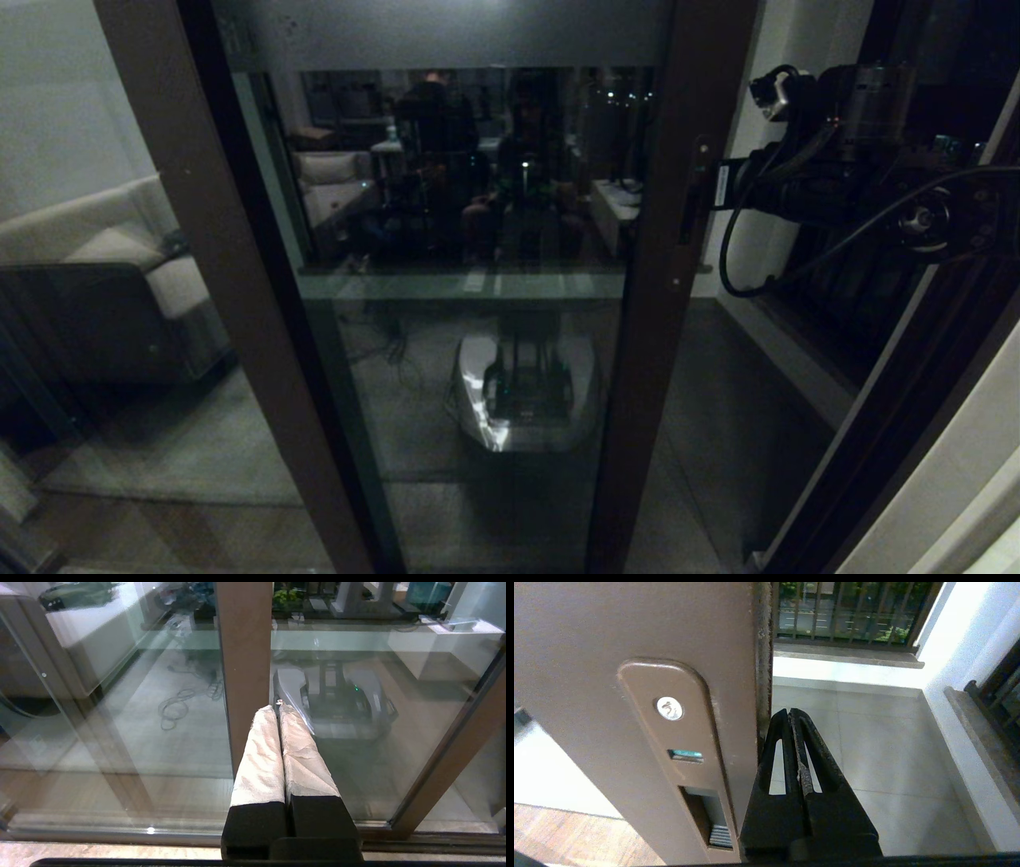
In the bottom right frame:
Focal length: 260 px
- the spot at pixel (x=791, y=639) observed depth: 6.3 feet
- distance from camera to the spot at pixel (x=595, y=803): 4.0 feet
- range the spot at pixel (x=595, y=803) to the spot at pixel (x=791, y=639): 5.3 feet
